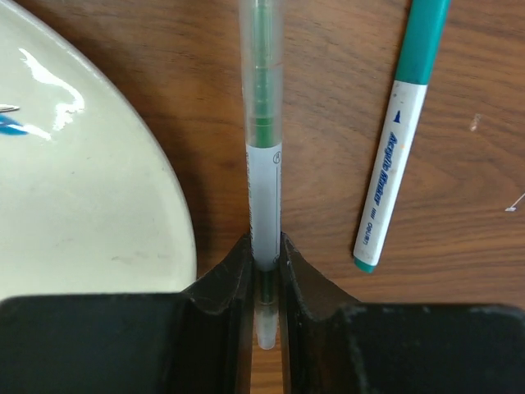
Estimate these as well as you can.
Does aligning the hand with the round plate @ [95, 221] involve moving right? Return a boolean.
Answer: False
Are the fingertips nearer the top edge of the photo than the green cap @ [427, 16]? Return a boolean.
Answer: False.
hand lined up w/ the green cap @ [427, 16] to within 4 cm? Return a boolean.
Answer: False
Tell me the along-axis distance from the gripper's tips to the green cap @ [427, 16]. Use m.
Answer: 0.039 m.
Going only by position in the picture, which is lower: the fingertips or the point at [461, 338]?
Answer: The point at [461, 338].
